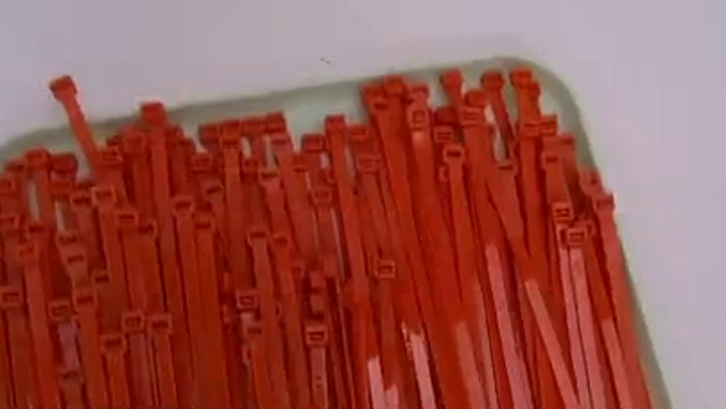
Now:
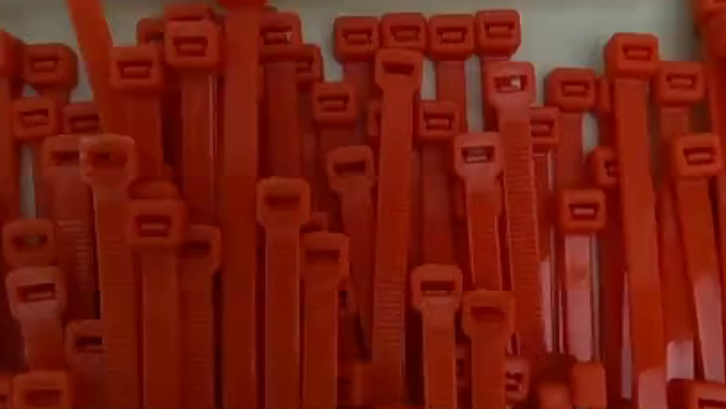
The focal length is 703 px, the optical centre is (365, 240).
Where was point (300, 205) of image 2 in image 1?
[190, 206]
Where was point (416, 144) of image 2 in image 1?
[242, 175]
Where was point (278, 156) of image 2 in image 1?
[179, 188]
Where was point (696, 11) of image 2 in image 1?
[363, 101]
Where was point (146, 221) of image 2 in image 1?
[123, 217]
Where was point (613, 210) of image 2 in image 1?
[335, 193]
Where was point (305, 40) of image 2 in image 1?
[186, 136]
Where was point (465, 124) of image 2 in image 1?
[264, 164]
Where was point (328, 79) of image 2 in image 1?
[198, 152]
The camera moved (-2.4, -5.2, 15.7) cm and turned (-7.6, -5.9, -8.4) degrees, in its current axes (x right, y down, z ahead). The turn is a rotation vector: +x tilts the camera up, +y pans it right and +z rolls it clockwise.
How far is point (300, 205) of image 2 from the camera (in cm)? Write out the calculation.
In image 1: (190, 206)
Lens distortion: small
Without the rotation = (190, 206) rotated by (7.6, 5.9, 8.4) degrees = (276, 93)
Shift in y = 93 - 205 = -112 px
Pixels from centre = 93 - 240 = -147 px
Depth = (focal length * move down - pixels from centre * move ahead) / shift = (703 * (-5.2) - (-147) * 15.7) / (-112) = (-3655.6 - (-2307.9)) / (-112) = -1347.7 / (-112) = 12.0 cm
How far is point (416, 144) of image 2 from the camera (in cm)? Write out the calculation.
In image 1: (242, 175)
Lens distortion: small
Without the rotation = (242, 175) rotated by (7.6, 5.9, 8.4) degrees = (331, 69)
Shift in x = 331 - 416 = -85 px
Pixels from centre = 331 - 365 = -34 px
Depth = (focal length * move right - pixels from centre * move ahead) / shift = (703 * (-2.4) - (-34) * 15.7) / (-85) = (-1687.2 - (-533.8)) / (-85) = -1153.4 / (-85) = 13.6 cm
